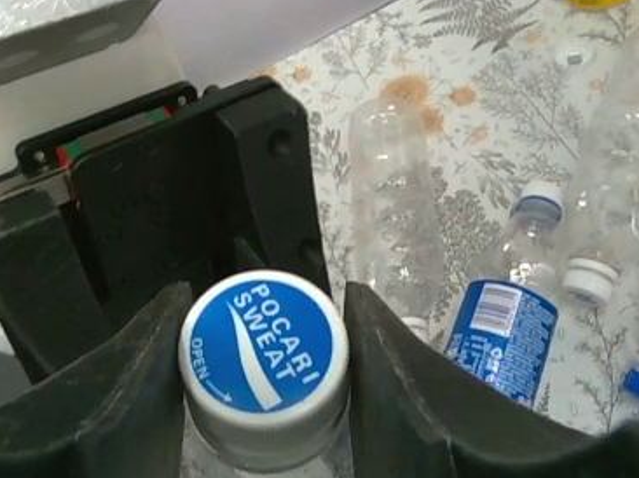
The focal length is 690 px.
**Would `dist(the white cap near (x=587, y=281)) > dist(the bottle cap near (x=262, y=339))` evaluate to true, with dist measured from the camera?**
Yes.

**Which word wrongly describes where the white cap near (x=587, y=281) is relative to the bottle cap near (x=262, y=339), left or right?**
Left.

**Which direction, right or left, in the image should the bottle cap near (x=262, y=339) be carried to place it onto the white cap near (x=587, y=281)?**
Right.

